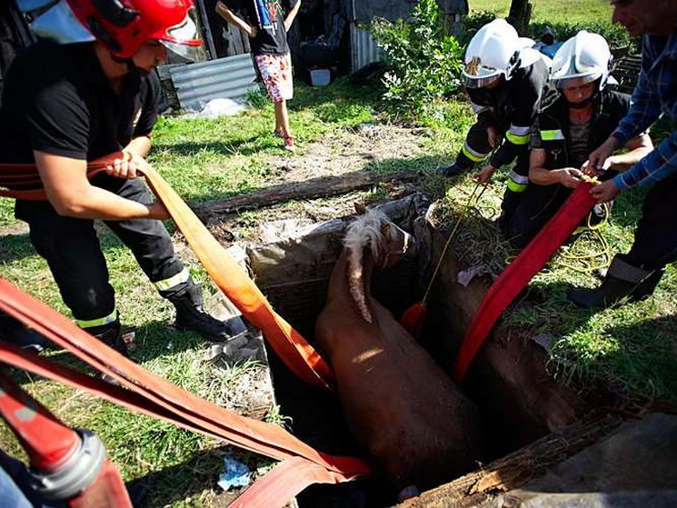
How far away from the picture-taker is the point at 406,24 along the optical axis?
7322 mm

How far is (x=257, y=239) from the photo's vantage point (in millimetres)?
4012

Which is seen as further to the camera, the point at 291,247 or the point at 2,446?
the point at 291,247

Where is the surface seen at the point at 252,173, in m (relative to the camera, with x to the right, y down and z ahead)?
(-1.11, -1.05, 5.39)

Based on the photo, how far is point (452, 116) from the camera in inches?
262

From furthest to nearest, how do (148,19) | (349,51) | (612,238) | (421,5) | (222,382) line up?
(349,51), (421,5), (612,238), (222,382), (148,19)

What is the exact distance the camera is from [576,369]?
2520mm

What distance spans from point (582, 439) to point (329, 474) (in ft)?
4.70

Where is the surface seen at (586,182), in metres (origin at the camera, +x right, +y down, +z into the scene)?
(1.64, -0.47, 2.69)

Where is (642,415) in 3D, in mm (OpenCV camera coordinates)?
(1658, 883, 2220)

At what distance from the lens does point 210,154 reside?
600cm

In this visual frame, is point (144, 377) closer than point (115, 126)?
Yes

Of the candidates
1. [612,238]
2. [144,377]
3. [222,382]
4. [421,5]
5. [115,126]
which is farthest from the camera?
[421,5]

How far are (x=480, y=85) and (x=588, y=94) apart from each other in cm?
85

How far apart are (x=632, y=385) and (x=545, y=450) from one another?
0.67m

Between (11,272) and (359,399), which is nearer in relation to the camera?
(359,399)

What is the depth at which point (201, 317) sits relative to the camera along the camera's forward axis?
3046 mm

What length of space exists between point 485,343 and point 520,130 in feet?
5.88

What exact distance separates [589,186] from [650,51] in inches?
32.9

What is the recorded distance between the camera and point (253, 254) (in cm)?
389

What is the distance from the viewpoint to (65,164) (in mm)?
1889

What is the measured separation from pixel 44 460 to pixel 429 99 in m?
7.05

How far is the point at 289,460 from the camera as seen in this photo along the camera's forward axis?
7.27 feet
